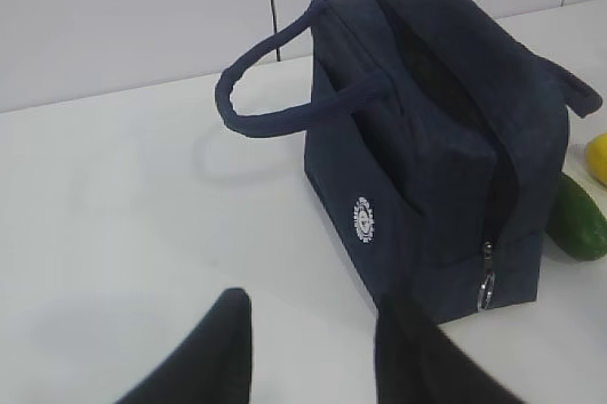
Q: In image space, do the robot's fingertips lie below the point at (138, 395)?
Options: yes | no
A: no
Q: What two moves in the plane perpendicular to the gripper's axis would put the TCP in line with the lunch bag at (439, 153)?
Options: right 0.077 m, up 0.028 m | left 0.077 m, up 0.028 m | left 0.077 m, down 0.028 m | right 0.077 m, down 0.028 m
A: right 0.077 m, down 0.028 m
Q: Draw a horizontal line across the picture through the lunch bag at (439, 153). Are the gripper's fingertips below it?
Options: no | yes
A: yes
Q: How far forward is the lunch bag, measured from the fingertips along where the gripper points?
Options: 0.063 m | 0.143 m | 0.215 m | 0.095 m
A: 0.215 m
